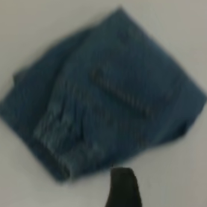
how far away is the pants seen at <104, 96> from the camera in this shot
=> It's 552 mm away.
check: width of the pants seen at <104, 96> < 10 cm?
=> No
